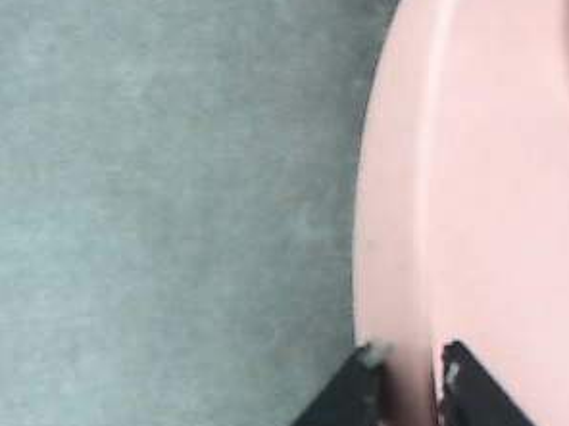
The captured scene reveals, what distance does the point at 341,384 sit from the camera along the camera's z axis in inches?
4.30

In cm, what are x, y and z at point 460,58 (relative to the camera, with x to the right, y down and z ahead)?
(3.4, -3.0, 16.7)

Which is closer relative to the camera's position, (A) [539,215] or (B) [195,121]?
(A) [539,215]

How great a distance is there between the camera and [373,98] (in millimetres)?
131

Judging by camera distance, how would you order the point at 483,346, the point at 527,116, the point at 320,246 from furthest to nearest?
the point at 320,246 > the point at 527,116 > the point at 483,346

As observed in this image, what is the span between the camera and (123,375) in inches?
12.30

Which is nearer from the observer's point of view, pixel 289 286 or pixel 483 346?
pixel 483 346

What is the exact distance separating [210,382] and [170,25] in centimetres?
12.6

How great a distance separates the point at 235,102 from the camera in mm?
311

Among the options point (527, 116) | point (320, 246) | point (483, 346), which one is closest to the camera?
point (483, 346)

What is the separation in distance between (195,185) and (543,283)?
5.87 inches

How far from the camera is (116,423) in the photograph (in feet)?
1.024

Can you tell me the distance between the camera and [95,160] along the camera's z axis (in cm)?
31.9

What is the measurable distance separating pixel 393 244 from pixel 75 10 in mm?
235

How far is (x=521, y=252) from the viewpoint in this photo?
18.8cm

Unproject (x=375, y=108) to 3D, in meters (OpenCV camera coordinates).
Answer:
(0.013, -0.016, 0.128)

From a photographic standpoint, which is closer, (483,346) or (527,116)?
(483,346)

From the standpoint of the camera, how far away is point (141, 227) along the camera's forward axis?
314 mm

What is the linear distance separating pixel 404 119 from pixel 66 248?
21.9cm

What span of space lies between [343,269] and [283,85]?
68 millimetres

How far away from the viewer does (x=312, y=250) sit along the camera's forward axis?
304mm

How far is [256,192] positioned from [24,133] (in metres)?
0.085

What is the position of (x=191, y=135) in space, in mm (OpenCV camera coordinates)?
(-32, -28, 313)
